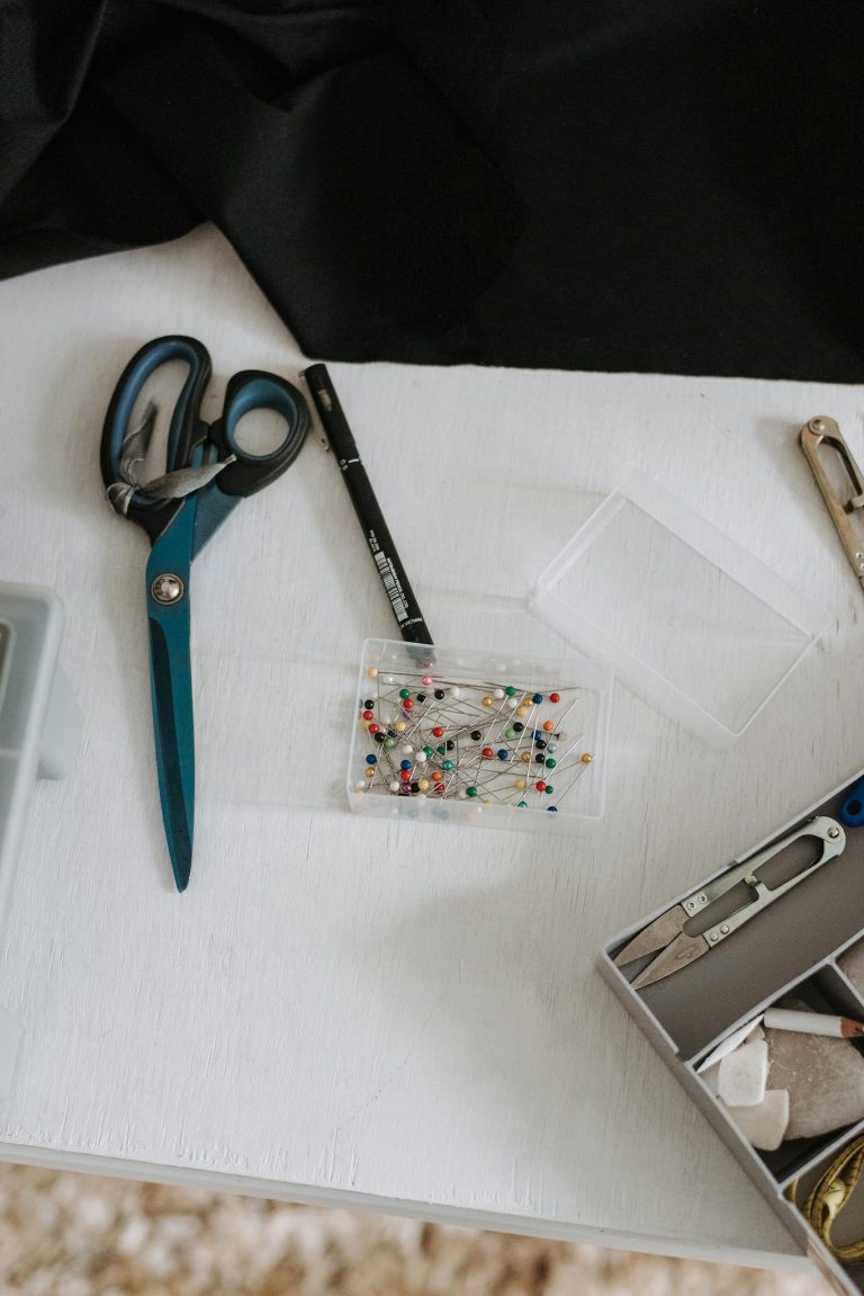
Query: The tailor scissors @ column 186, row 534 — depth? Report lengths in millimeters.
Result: 762mm.
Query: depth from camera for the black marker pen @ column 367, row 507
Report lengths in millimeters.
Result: Its depth is about 776mm.
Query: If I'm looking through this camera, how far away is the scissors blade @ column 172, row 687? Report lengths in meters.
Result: I'd estimate 0.743m.
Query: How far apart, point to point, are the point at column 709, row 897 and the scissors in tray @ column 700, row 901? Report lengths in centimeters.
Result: About 0.5cm.
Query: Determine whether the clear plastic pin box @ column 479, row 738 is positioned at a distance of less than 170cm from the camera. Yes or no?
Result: Yes.
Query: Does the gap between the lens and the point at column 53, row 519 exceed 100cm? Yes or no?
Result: No.
